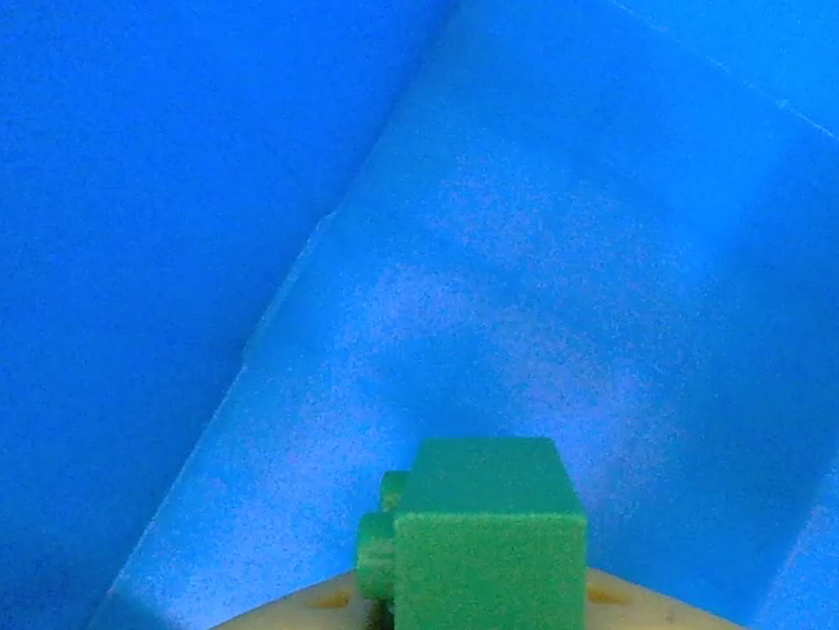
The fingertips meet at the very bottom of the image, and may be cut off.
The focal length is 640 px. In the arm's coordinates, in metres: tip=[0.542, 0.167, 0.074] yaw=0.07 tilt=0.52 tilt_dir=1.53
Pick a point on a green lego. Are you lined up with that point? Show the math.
Green lego: pixel (474, 543)
Spot straight below the gripper: (471, 601)
Offset right in the image ~ -0.001 m
Offset up in the image ~ 0.015 m
Image right, in the arm's axes = (cos(yaw), sin(yaw)) = (cos(0.07), sin(0.07)) = (0.998, 0.070)
Image up, in the arm's axes = (-sin(yaw), cos(yaw)) = (-0.070, 0.998)
Move = offset right * image right + offset up * image up = -0.001 * (0.998, 0.070) + 0.015 * (-0.070, 0.998) = (-0.002, 0.015) m
New position = tip + move = (0.542, 0.167) + (-0.002, 0.015) = (0.540, 0.182) m
Length of the move = sqrt((-0.002)**2 + 0.015**2) = 0.015 m
Lined up (within 0.02 m)? 0.015 < 0.02, so yes
